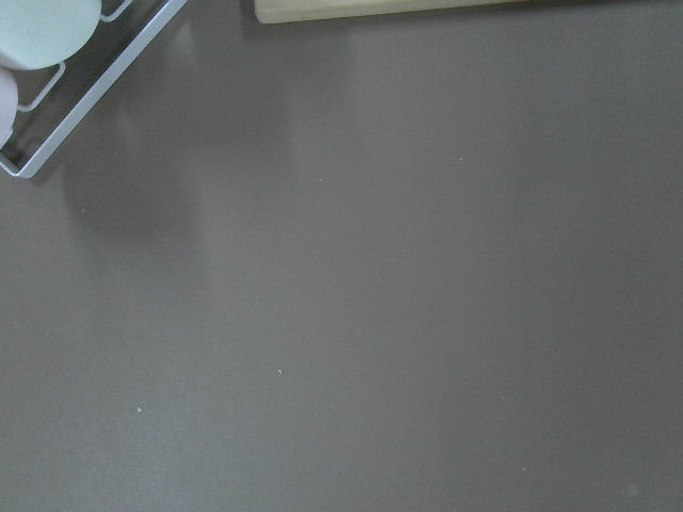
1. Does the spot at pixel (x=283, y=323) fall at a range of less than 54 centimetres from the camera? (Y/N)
Y
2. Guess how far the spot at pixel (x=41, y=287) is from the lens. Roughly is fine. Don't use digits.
Thirty-seven centimetres
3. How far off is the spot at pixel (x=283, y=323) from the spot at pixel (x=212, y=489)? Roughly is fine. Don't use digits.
Fourteen centimetres
